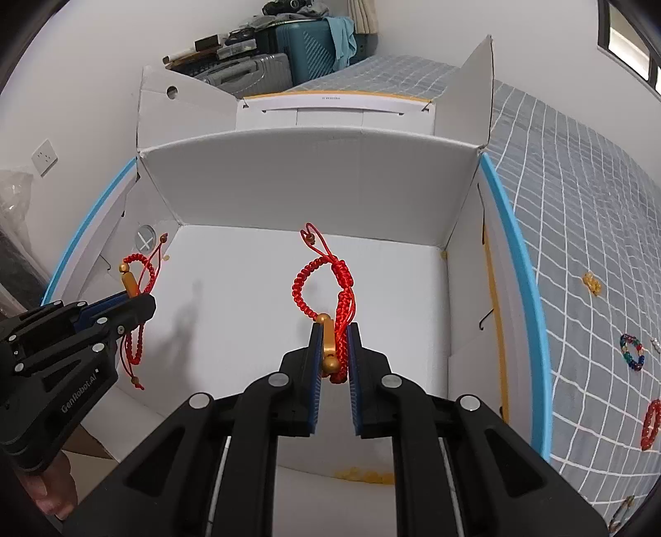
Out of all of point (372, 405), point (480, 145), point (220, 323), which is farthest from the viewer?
point (220, 323)

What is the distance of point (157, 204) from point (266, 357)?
221 millimetres

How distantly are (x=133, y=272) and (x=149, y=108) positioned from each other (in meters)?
0.192

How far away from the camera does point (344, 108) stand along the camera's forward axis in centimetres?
35.4

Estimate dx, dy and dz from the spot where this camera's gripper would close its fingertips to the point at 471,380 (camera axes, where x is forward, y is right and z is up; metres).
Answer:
(0.006, 0.085, -0.036)

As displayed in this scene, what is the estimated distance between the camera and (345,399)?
0.175 meters

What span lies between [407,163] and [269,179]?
0.121 meters

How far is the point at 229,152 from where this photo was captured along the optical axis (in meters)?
0.193

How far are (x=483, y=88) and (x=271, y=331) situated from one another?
275 millimetres

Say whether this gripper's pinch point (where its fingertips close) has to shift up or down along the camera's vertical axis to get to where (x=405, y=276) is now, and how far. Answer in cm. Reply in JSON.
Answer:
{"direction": "up", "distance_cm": 2.8}

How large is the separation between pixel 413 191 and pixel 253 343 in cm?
18.7

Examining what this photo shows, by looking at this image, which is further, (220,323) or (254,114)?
(254,114)

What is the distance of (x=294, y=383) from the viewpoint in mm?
75

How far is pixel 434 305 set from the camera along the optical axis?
215 millimetres

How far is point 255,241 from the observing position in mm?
266

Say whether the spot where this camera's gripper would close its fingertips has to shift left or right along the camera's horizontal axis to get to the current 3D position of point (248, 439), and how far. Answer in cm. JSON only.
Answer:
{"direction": "left", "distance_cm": 2.3}

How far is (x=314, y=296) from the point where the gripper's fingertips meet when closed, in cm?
10.0

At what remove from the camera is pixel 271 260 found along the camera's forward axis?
9.86 inches

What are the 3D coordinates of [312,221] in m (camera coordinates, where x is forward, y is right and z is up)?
(0.252, -0.025, 0.047)

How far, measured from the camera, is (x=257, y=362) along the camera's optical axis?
193 mm

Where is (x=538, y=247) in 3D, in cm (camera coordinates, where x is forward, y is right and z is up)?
(25.1, 25.8, 2.7)

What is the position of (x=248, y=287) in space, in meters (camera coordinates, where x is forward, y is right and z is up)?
(0.234, -0.085, -0.018)

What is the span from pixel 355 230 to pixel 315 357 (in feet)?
0.587

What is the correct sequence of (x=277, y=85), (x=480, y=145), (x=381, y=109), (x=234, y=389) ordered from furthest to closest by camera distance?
(x=277, y=85)
(x=381, y=109)
(x=234, y=389)
(x=480, y=145)

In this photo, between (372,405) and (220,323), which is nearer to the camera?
(372,405)

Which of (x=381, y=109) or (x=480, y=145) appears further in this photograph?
(x=381, y=109)

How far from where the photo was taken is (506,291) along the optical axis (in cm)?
11.1
